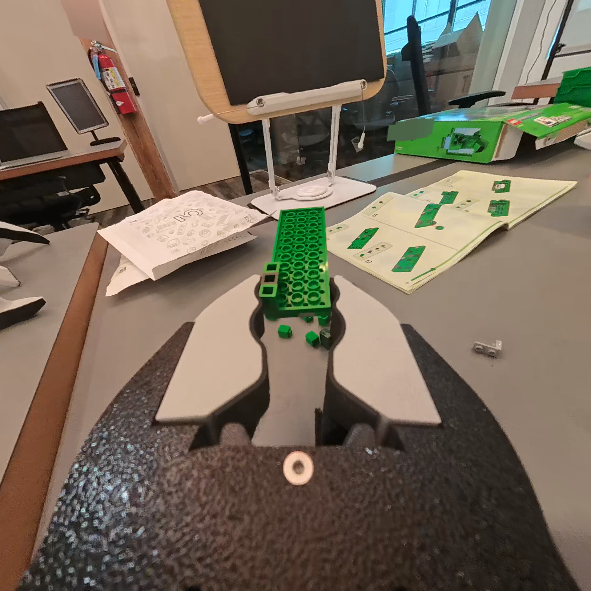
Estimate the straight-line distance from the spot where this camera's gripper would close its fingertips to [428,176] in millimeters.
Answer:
523

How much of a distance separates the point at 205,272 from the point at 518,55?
15.908 ft

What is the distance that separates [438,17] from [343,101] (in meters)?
5.259

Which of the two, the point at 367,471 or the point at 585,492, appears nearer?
the point at 367,471

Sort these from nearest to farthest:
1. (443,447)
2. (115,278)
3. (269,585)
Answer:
(269,585), (443,447), (115,278)

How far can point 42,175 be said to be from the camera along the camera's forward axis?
121.1 cm

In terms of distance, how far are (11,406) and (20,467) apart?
1.89 inches

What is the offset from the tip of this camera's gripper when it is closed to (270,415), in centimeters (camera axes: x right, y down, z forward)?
(-1.8, 9.2, 2.9)

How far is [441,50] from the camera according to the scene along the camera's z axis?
10.565 ft

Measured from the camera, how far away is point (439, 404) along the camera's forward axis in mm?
66

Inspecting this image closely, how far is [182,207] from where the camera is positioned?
39.0cm

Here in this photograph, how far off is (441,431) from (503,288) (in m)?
0.246

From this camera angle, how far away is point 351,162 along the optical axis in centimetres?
335.3

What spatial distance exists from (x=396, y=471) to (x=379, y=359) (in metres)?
0.034

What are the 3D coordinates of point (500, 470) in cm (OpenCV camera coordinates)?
(4.4, 3.8, 5.3)

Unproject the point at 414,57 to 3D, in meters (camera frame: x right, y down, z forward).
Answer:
(0.467, -0.931, 0.971)

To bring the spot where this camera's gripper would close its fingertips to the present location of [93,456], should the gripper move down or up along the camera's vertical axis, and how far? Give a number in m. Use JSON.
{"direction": "down", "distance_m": 0.044}

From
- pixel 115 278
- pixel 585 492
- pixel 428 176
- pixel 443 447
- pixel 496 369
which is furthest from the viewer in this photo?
pixel 428 176

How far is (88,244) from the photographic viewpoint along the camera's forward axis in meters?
0.388

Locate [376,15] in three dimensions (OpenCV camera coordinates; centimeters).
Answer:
(13.3, -46.1, 40.9)

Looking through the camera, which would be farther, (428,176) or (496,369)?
(428,176)

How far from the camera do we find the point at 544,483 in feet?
0.416

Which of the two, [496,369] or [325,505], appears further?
[496,369]

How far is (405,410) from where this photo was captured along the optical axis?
0.065 metres

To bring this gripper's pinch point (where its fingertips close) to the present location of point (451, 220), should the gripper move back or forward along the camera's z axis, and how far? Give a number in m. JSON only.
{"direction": "forward", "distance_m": 0.183}

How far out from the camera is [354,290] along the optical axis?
11.3cm

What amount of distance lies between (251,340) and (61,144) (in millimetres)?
2676
